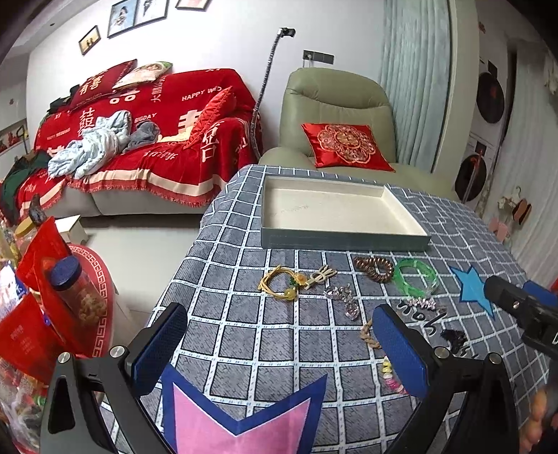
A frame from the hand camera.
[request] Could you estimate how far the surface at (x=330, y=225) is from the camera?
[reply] The camera is 0.37 m from the surface at (x=330, y=225).
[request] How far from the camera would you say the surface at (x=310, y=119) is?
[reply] The depth is 1.21 m.
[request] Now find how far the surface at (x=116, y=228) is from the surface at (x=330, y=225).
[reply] About 1.45 m, straight-line.
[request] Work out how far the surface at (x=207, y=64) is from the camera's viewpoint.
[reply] Roughly 1.38 m.
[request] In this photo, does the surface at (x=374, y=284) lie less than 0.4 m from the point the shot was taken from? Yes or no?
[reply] Yes.
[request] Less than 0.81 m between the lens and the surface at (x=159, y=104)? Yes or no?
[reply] No.
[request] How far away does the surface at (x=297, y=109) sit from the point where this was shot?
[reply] Maybe 1.21 m.
